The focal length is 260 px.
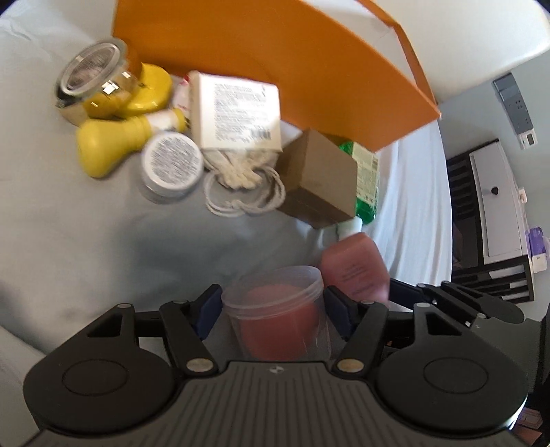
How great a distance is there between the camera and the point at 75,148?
13.6cm

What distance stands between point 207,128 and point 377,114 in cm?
14.2

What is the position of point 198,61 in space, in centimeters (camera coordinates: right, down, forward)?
(-6.0, -13.2, 16.1)

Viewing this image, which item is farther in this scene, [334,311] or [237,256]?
[237,256]

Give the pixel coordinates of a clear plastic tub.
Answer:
(275, 285)

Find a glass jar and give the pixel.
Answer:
(92, 72)

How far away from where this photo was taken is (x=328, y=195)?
188 millimetres

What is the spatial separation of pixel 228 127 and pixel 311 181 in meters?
0.073

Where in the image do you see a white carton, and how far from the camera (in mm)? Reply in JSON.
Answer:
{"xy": [237, 113], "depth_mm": 176}

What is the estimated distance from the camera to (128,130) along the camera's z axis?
140 millimetres

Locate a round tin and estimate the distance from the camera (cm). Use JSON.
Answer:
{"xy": [171, 161], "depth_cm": 14.8}

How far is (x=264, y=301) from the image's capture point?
12.3 cm

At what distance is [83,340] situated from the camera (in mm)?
58

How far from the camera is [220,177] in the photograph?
185 mm

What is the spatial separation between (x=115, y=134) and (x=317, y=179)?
145 millimetres

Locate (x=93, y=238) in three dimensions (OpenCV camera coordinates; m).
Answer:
(-0.118, 0.005, 0.136)

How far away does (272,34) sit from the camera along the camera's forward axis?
136mm

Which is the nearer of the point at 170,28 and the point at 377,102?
the point at 170,28

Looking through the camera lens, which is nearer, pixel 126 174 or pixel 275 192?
pixel 126 174

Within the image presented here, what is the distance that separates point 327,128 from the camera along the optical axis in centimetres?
22.5

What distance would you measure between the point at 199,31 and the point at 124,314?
0.180 m
